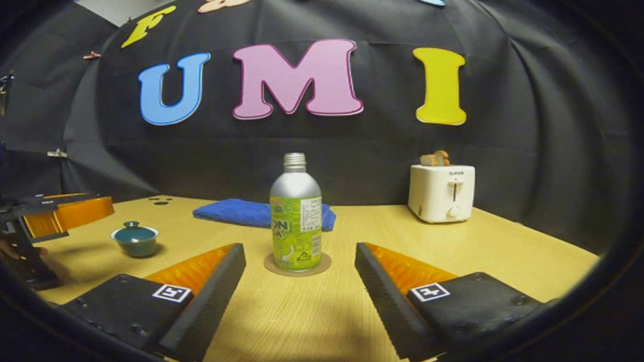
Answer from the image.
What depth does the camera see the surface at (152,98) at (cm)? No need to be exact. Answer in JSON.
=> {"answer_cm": 57}
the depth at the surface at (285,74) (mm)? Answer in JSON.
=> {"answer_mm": 554}
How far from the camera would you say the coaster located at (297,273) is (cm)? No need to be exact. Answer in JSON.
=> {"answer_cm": 28}
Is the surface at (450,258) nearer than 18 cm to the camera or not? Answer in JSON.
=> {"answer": false}
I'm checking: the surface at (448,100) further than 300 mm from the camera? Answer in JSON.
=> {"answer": true}
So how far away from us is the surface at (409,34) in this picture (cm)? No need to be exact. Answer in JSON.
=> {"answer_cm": 49}
